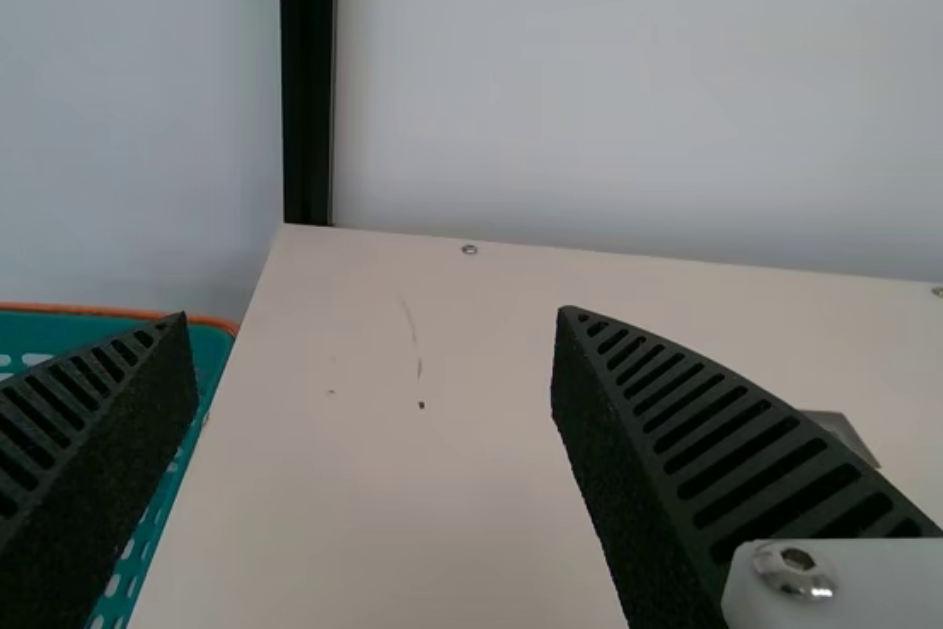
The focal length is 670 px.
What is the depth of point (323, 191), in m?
0.56
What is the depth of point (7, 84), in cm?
54.3
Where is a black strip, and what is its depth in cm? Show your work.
Position in the image: (306, 69)
Endpoints: (282, 72), (333, 72)
Apparent size = 333 - 282 = 51 px
Real size ≈ 3.8 cm
Distance from the camera = focal length · real size / apparent size = 670 · 3.8 / 51 = 49.9 cm
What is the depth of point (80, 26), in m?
0.52
